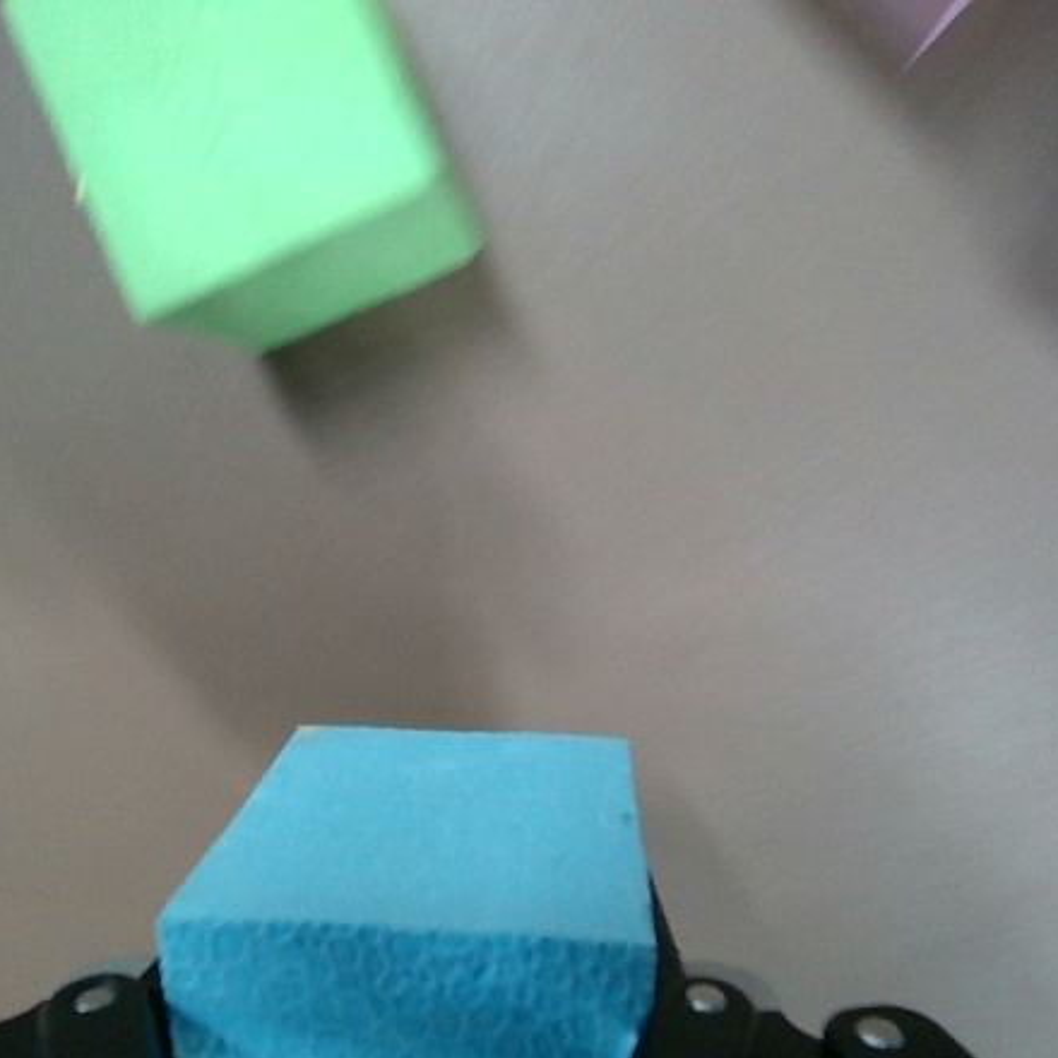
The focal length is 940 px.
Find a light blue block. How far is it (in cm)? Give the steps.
Location: (409, 955)
Opposite edges: (159, 941), (652, 941)
Span in pixels = 652 − 159 = 493 px
True span ≈ 5.9 cm
Distance = focal length × true span / span in pixels = 940 × 5.9 / 493 = 11.2 cm
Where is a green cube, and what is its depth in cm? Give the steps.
Location: (248, 143)
Opposite edges: (84, 199), (403, 59)
Span in pixels = √((403 − 84)² + (199 − 59)²) = 348 px
True span ≈ 6.1 cm
Distance = focal length × true span / span in pixels = 940 × 6.1 / 348 = 16.5 cm
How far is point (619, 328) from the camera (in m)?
0.21
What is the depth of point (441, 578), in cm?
23.1
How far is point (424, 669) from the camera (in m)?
0.24
